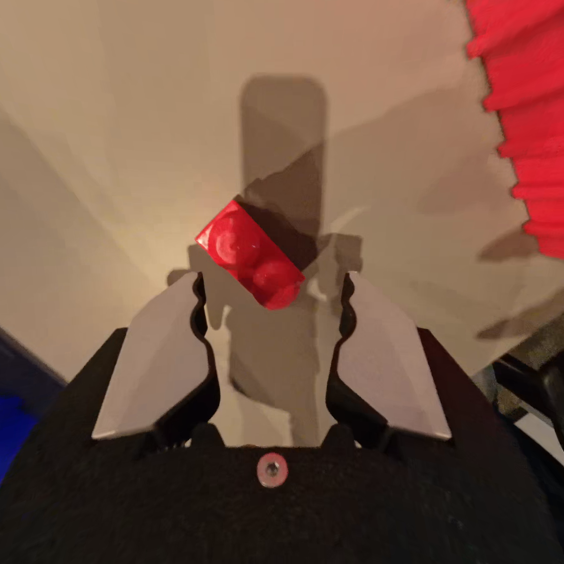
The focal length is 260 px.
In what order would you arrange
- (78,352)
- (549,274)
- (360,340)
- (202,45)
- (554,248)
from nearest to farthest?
(360,340), (202,45), (78,352), (554,248), (549,274)

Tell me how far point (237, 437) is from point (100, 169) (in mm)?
215

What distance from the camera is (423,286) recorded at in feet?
0.663

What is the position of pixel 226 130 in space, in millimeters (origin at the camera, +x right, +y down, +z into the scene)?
(-31, -84, 147)

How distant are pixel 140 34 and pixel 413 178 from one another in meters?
0.171

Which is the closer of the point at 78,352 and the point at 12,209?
the point at 12,209

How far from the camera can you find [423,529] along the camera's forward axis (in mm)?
41

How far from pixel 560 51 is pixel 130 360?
8.84 inches

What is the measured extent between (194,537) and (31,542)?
28 millimetres

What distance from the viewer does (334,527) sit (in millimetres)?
41

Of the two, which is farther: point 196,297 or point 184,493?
point 196,297

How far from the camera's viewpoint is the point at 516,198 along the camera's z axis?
0.192 meters

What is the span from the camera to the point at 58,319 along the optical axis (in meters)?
0.158

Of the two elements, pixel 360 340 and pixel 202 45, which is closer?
pixel 360 340

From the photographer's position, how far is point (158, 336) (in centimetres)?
8.3

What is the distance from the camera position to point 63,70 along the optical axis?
0.126m

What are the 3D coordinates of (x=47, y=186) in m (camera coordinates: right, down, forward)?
(-0.126, -0.051, 0.138)

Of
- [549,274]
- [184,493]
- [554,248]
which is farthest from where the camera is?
[549,274]

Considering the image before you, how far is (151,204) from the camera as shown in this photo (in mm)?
150

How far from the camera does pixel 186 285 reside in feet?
0.361

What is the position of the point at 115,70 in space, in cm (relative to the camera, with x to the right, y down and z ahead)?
(-8.2, -10.4, 13.0)

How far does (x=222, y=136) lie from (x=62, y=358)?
17.5 centimetres

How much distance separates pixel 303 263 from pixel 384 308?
0.281ft
